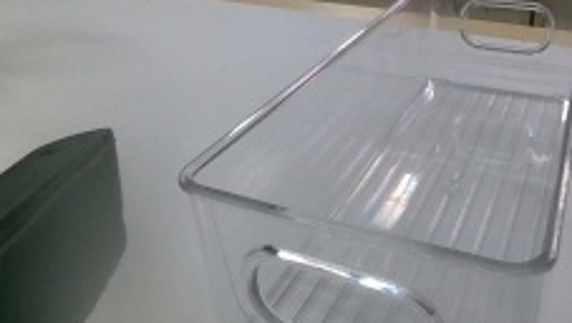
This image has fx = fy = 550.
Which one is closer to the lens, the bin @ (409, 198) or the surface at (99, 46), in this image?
Of the two, the bin @ (409, 198) and the surface at (99, 46), the one nearest the camera is the bin @ (409, 198).

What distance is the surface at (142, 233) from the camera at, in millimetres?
In camera coordinates, the surface at (142, 233) has a depth of 255 mm.

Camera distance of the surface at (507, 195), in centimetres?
The surface at (507, 195) has a depth from the camera of 25.2 cm.

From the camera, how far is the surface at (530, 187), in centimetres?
Seen from the camera, the surface at (530, 187) lies at a depth of 25.5 cm.

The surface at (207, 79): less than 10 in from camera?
Nope

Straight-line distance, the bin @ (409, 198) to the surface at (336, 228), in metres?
From the bin @ (409, 198) to the surface at (336, 228) it is 0.129 m.

